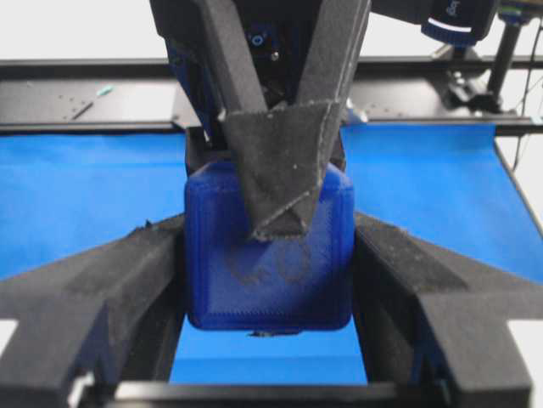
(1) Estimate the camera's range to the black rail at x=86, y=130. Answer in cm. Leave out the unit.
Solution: 66.3
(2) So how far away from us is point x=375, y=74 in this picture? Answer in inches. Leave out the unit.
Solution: 31.4
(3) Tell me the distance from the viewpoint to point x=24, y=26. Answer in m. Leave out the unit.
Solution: 0.912
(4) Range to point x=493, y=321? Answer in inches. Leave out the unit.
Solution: 3.5
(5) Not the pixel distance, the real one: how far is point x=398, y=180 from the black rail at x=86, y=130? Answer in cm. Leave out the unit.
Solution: 38.1
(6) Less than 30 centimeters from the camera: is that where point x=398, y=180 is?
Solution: no
